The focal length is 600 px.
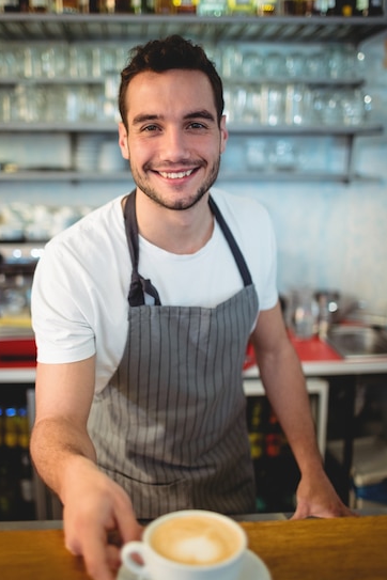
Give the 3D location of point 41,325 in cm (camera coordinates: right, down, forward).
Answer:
(-33, 8, 129)

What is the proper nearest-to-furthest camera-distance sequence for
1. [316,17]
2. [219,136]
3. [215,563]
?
1. [215,563]
2. [219,136]
3. [316,17]

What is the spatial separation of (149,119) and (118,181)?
5.34 ft

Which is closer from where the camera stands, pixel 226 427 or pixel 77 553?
pixel 77 553

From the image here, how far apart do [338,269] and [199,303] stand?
1.84m

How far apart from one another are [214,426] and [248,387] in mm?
874

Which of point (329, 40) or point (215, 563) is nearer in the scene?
point (215, 563)

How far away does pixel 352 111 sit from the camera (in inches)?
108

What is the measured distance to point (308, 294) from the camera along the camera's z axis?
2.89 m

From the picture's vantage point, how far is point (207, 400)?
1.51 metres

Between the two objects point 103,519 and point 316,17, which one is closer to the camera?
point 103,519

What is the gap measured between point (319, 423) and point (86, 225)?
1503mm

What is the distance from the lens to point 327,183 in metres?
3.08

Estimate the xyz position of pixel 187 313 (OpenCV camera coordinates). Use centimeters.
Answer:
(-1, 6, 146)

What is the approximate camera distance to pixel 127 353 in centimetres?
143

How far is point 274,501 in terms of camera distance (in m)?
2.71

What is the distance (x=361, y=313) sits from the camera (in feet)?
10.3

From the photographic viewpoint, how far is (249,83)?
270 centimetres

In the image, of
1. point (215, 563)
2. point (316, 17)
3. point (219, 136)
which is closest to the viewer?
point (215, 563)

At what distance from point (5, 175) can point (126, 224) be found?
4.76 ft

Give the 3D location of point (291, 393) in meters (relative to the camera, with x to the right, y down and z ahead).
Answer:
(0.25, 0.27, 1.57)

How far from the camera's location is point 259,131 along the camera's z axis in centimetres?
268

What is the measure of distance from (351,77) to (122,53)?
3.39ft
